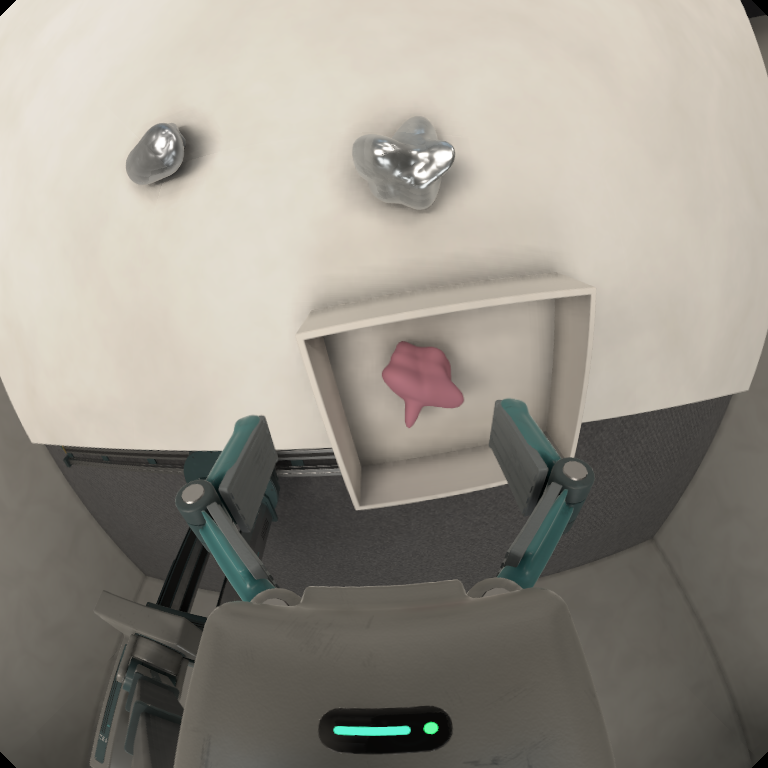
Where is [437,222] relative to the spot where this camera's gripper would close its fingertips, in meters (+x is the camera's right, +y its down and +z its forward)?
(0.063, -0.205, 0.197)

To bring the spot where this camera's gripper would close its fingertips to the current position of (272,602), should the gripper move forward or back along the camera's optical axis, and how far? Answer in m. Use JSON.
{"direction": "back", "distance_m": 0.079}

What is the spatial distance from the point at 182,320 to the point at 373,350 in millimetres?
268

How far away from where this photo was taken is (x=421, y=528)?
1.702m

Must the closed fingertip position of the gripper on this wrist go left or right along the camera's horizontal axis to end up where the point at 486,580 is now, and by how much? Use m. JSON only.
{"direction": "right", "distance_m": 0.024}

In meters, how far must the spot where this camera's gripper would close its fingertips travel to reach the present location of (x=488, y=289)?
0.248

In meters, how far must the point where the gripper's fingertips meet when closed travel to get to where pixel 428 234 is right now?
0.285

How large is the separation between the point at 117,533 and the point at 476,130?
10.710ft

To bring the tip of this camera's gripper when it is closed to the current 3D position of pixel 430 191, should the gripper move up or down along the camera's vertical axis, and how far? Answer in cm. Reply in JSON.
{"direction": "up", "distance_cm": 21.4}

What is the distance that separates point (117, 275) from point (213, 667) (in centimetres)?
50.8

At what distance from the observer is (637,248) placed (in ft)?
1.102

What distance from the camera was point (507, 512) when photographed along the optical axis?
5.507ft

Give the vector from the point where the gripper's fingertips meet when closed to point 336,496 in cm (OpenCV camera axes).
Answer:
(-24.0, 55.1, 141.2)

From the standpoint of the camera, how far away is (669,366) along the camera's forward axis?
16.96 inches

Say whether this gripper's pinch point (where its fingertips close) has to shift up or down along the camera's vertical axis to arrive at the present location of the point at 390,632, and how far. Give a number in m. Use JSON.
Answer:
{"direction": "down", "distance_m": 0.021}

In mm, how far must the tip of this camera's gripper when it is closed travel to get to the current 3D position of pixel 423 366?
236

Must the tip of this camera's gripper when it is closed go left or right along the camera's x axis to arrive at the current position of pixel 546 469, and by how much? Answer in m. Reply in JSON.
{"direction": "right", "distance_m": 0.053}

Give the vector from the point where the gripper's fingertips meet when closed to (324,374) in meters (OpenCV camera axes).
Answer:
(-0.067, -0.031, 0.228)

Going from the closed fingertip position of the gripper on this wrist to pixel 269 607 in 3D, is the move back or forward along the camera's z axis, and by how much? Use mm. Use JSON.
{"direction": "back", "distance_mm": 88}

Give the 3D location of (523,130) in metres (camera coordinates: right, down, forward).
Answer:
(0.166, -0.302, 0.273)
